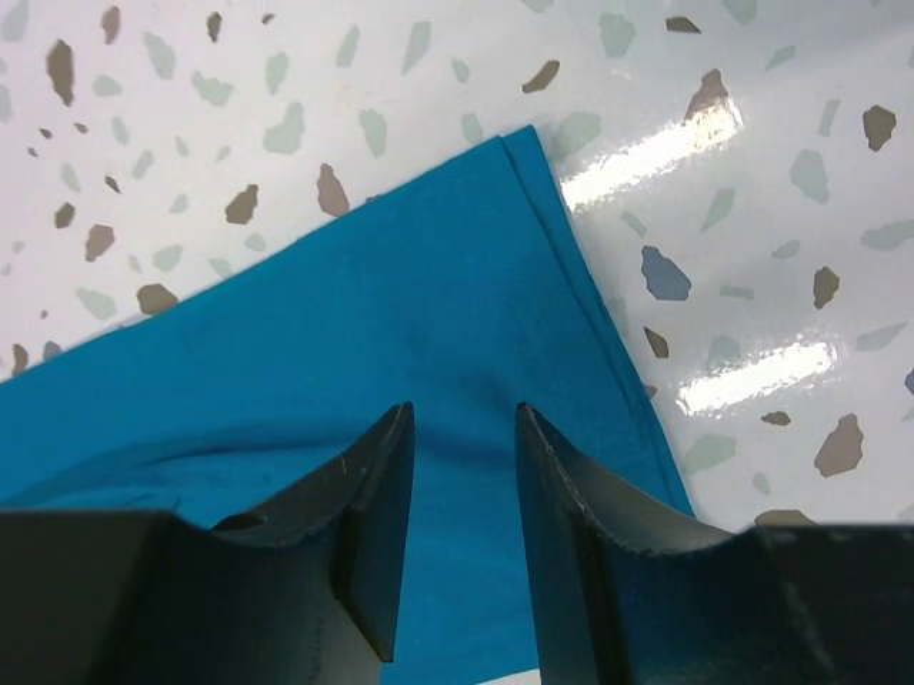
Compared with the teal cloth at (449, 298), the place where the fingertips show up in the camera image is lower.
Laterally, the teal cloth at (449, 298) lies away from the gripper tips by 6 millimeters to the left.
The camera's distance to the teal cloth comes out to 207 millimeters.
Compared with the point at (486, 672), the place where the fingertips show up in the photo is higher.
